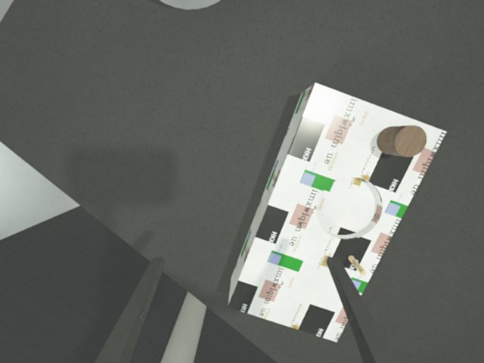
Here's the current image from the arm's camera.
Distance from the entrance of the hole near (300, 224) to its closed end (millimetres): 3
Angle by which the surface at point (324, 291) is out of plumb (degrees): 90
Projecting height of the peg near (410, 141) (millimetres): 22
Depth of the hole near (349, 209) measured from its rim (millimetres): 8
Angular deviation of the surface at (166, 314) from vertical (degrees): 0
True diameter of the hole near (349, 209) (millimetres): 53
